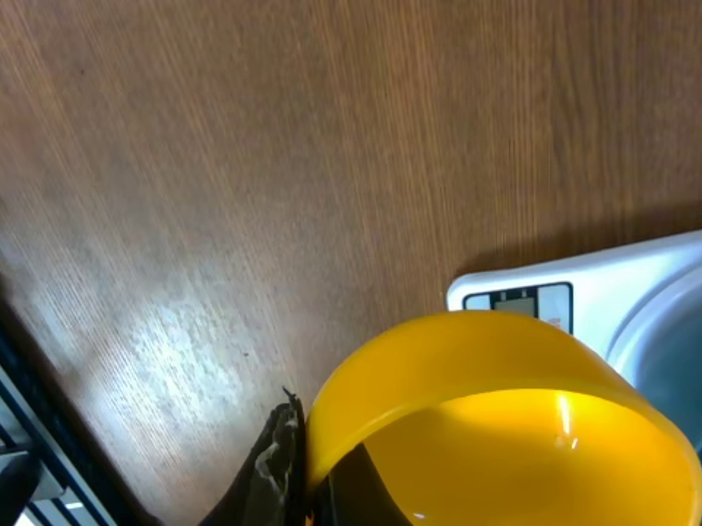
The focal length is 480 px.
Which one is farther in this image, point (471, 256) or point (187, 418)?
point (187, 418)

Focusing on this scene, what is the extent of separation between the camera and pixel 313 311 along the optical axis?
27.7cm

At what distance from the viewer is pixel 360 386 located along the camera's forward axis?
0.080 metres

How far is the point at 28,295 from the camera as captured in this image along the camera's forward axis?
0.261 meters

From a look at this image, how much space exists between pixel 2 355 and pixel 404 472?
268mm

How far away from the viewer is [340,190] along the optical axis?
243 mm

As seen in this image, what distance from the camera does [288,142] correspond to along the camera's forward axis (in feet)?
0.754

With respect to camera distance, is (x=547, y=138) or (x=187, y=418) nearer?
(x=547, y=138)

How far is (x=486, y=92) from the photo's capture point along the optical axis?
0.739 ft

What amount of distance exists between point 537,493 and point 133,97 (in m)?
0.220

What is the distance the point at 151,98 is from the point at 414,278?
164mm

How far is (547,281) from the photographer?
0.252 meters

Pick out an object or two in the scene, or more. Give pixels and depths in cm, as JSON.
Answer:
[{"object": "scale", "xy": [518, 297], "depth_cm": 25.8}]

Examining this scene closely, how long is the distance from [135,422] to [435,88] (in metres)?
0.280

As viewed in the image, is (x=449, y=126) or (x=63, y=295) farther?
(x=63, y=295)

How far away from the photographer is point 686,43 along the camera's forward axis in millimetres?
221

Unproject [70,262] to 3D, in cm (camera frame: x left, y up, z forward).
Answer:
(15.5, 0.0, 25.3)

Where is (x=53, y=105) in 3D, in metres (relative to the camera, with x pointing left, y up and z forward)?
(0.140, 0.074, 0.214)
